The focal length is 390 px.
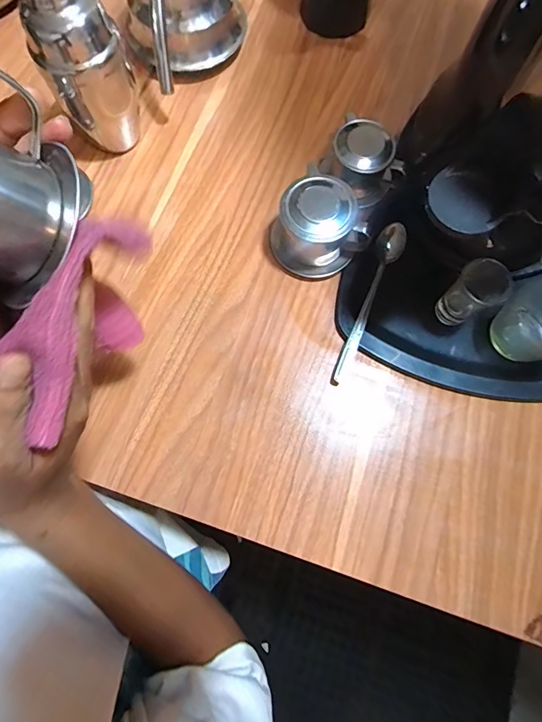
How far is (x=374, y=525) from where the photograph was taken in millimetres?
348

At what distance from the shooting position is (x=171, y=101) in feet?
1.549

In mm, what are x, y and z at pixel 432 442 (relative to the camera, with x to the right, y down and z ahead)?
(155, 78, 372)

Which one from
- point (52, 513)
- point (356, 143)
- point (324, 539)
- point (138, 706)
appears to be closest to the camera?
point (52, 513)

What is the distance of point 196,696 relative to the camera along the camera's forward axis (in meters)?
0.253

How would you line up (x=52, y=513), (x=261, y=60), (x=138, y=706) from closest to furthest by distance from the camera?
(x=52, y=513) < (x=138, y=706) < (x=261, y=60)

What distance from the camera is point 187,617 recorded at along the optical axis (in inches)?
11.52

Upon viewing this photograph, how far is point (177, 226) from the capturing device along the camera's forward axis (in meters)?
0.431

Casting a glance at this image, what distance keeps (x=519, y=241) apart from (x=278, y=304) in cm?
24.4

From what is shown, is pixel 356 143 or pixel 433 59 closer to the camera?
pixel 356 143

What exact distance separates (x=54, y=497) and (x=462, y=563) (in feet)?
1.091

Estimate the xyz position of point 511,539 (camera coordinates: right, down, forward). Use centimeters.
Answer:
(21.5, 16.0, 34.7)

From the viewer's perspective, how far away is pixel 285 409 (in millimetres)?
379

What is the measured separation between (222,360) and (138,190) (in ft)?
0.733

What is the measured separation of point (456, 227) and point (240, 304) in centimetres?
21.8

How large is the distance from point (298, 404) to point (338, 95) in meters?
0.384

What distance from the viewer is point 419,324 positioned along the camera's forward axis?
1.316 ft

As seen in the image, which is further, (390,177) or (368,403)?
(390,177)

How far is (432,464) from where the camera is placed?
36.6 centimetres

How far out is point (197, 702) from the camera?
24.8 cm

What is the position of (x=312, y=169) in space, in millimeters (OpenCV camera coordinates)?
(40, -186, 376)

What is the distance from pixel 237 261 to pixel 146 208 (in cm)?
12.2

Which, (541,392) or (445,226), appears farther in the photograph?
(541,392)
